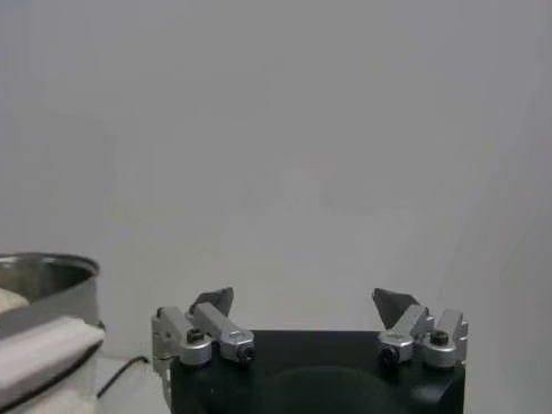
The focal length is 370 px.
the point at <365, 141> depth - 49 centimeters.
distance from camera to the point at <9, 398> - 27 centimeters.
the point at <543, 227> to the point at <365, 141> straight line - 24 centimeters.
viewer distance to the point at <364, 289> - 51 centimeters.
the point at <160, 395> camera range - 53 centimeters.
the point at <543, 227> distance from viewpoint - 44 centimeters.
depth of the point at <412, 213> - 48 centimeters.
